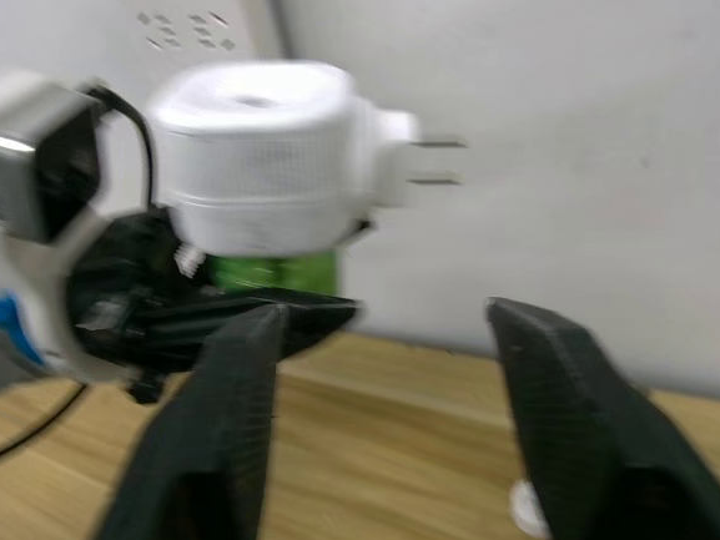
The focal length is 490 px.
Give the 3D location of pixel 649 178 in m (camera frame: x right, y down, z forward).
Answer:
(0.147, -0.046, 0.249)

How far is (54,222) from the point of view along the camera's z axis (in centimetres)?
14.2

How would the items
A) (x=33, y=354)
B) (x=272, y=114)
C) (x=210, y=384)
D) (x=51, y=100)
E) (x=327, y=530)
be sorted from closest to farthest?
(x=210, y=384)
(x=272, y=114)
(x=51, y=100)
(x=33, y=354)
(x=327, y=530)

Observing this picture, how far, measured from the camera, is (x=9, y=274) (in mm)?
154

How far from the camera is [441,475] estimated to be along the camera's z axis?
337 millimetres

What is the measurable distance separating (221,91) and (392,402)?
0.308 meters

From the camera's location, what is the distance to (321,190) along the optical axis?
0.380ft

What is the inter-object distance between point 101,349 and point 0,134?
0.071 m

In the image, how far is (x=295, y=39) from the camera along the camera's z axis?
0.871 feet

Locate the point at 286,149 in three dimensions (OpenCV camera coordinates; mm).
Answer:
(-17, -27, 109)

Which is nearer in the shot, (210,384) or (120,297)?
(210,384)

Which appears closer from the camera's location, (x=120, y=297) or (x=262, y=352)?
(x=262, y=352)

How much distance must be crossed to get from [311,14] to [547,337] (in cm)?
23.5

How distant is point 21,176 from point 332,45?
18.3 cm

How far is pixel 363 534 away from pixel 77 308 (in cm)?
24.4

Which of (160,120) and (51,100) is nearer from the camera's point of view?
(160,120)

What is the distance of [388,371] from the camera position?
408 mm

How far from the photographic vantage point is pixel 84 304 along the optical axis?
0.527 ft

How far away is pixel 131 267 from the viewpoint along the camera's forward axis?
0.521ft

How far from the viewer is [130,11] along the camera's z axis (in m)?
0.257

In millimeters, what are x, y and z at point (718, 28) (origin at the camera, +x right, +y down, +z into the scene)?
(144, -97, 196)

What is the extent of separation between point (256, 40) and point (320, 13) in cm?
3.7

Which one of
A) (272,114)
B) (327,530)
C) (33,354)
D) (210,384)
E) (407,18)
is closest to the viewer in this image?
(210,384)
